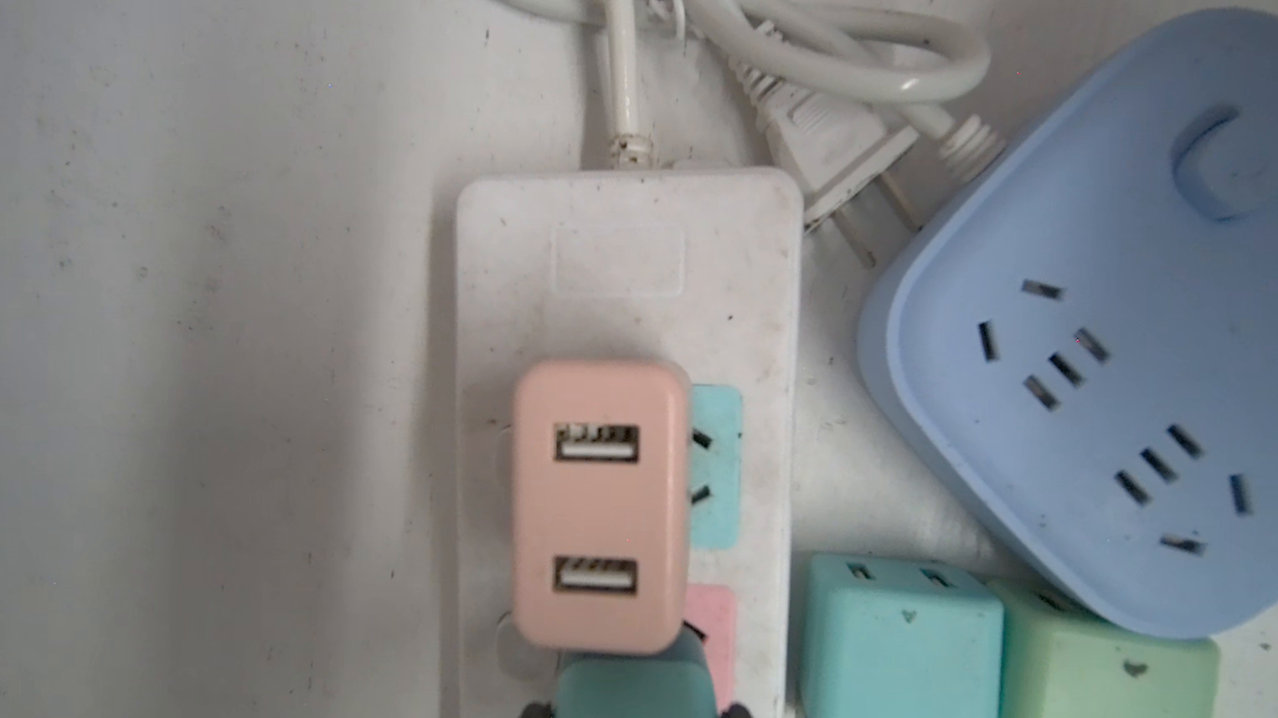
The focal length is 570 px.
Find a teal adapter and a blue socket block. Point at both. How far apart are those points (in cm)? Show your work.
Teal adapter: pixel (902, 623), depth ≈ 12.6 cm
Blue socket block: pixel (718, 403), depth ≈ 12.3 cm
Difference in the image plane ≈ 6.2 cm
Depth difference = 12.6 − 12.3 = 0.3 cm
Distance = √(difference in the image plane² + depth difference²) = √(6.2² + 0.3²) = 6.2 cm
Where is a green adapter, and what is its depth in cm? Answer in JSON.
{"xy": [1109, 696], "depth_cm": 12.1}
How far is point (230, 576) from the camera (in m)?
0.179
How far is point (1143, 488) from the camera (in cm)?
11.4
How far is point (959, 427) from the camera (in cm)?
11.8
